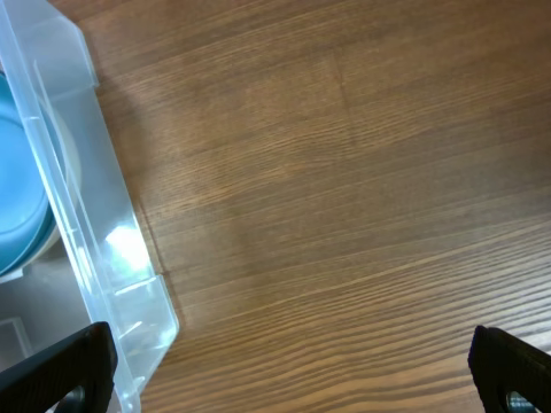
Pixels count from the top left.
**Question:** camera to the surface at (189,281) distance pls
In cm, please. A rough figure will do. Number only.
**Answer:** 39

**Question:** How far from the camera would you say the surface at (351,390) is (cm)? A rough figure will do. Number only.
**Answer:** 38

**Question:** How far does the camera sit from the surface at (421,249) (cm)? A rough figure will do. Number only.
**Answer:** 36

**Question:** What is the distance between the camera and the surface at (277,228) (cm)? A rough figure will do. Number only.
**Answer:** 38

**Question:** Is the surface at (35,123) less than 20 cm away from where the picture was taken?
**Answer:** no

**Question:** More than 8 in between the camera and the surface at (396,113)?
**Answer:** yes

